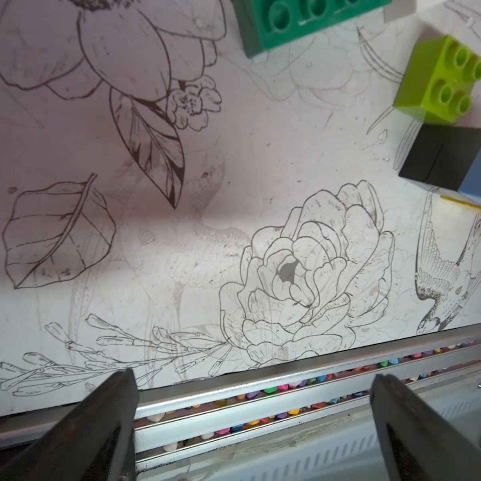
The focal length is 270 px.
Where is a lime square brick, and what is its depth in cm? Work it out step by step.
Location: (443, 71)
Endpoints: (407, 66), (470, 93)
Size in pixels = sqrt((470 - 407)^2 + (93 - 66)^2) = 69 px
True size ≈ 3.7 cm
Depth = focal length * true size / size in pixels = 270 * 3.7 / 69 = 14.5 cm
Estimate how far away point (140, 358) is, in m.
0.157
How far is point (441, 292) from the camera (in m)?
0.240
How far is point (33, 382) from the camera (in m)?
0.140
